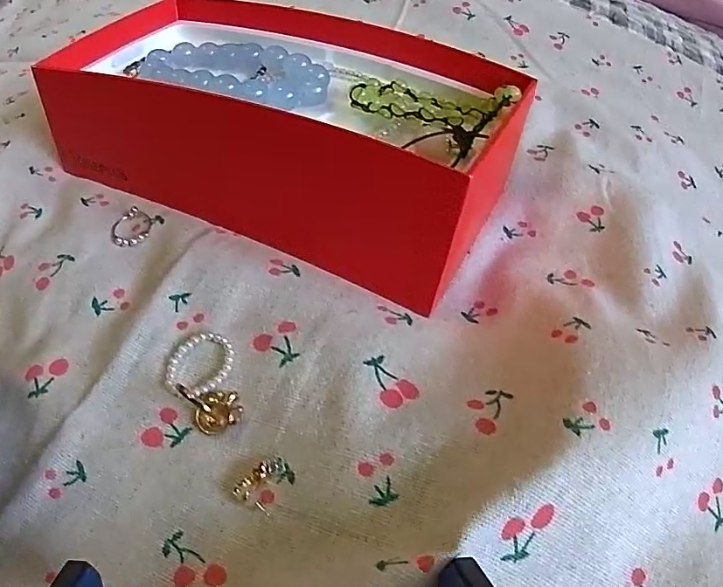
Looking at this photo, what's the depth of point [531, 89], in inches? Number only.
7.3
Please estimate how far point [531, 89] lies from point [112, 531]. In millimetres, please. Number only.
200
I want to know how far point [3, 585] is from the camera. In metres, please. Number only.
0.100
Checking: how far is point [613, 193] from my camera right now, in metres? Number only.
0.224
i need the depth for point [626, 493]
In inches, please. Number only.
4.8
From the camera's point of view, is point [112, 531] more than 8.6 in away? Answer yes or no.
No
